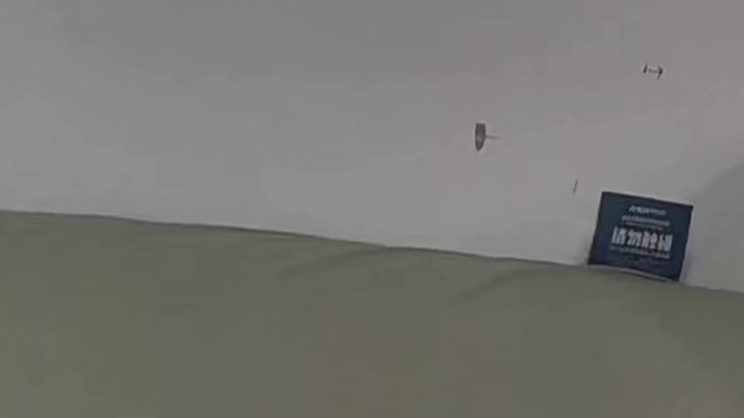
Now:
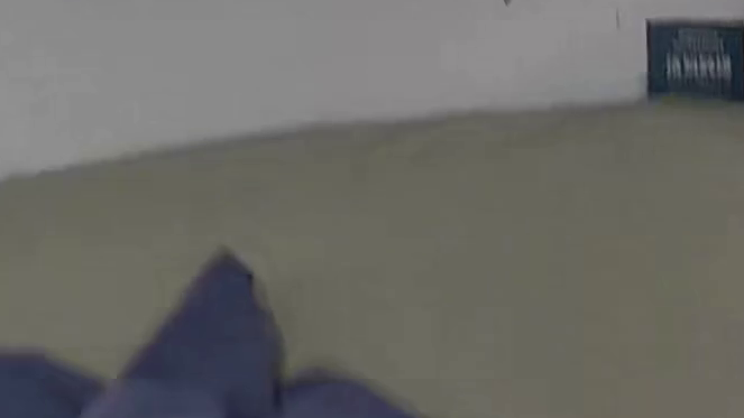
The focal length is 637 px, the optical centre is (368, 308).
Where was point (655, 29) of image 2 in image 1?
[609, 199]
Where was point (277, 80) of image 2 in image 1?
[246, 176]
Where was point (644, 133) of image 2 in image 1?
[580, 299]
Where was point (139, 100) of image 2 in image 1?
[109, 163]
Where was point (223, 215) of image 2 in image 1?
[179, 316]
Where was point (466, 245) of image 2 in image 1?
[404, 402]
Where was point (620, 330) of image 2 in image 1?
out of view
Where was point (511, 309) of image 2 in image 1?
out of view
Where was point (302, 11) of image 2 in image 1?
[284, 117]
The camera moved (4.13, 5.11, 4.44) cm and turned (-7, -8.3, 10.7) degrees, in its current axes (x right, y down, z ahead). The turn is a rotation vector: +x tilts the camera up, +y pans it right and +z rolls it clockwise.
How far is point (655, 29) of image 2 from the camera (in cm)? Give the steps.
Match in image 1: (609, 199)
Lens distortion: too large to triangulate
Depth: about 87.0 cm
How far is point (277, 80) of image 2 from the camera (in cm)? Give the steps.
Match in image 1: (246, 176)
Lens distortion: too large to triangulate
Depth: about 96.0 cm
